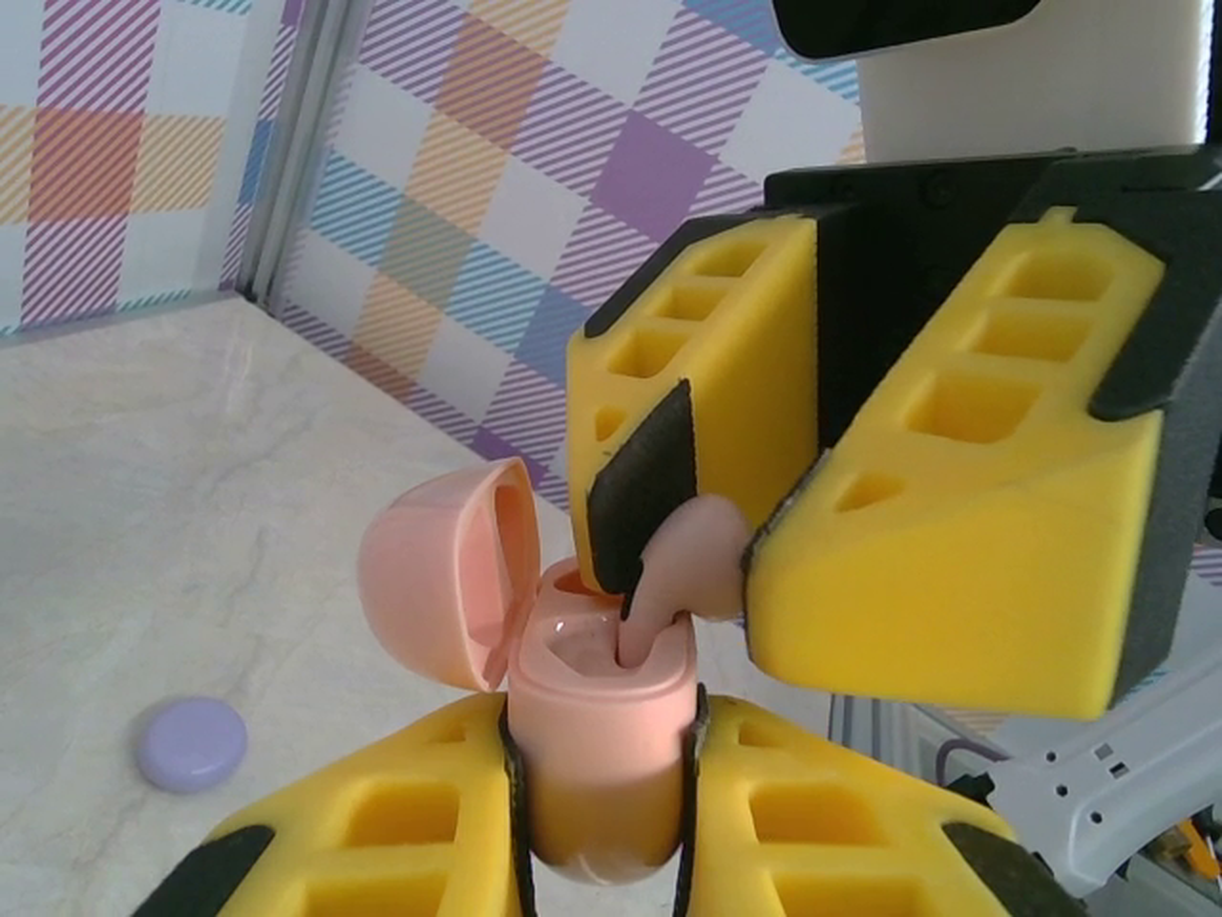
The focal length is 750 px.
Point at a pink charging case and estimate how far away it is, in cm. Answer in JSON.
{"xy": [455, 597], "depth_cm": 8.8}
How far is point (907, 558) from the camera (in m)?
0.068
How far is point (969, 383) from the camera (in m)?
0.076
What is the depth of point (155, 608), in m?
0.446
